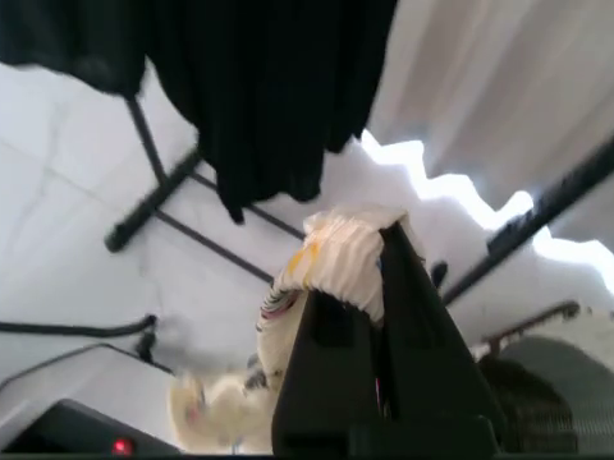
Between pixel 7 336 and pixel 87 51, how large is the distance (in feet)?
2.53

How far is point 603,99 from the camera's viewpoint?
755 mm

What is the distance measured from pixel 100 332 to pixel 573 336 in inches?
35.26

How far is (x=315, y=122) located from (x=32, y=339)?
0.77 metres

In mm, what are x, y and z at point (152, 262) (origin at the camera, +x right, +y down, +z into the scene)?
(-359, 76, 975)

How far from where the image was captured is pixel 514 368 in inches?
30.61

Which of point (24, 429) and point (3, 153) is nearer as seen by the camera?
point (24, 429)

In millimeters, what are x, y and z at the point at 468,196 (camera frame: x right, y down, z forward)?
(438, -92, 1097)

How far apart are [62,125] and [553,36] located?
1.17 m

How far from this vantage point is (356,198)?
1.09 metres

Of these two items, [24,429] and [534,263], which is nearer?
[24,429]

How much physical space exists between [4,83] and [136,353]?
33.83 inches

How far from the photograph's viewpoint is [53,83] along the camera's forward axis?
3.854ft

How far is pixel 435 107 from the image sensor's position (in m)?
1.03

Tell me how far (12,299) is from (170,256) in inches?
13.19

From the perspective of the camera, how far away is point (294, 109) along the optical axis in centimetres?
51.1

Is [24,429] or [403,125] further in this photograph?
[403,125]

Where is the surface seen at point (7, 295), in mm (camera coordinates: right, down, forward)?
(-647, 142, 905)

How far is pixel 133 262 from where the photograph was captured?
38.23 inches

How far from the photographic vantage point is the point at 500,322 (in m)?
0.97

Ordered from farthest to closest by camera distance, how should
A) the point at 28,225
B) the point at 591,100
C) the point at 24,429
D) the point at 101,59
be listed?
the point at 28,225, the point at 591,100, the point at 24,429, the point at 101,59

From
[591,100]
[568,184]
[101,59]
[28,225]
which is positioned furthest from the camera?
[28,225]

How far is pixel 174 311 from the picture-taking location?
93.0 cm
